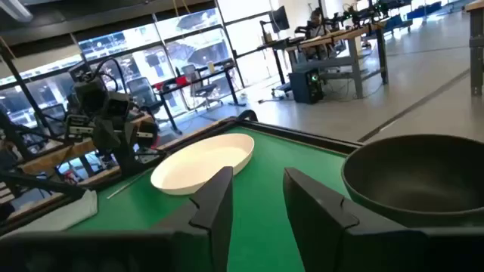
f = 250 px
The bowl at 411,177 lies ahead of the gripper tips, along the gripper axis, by 172 millimeters.
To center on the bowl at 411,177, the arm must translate right.
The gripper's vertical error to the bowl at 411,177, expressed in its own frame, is 101 millimeters down.
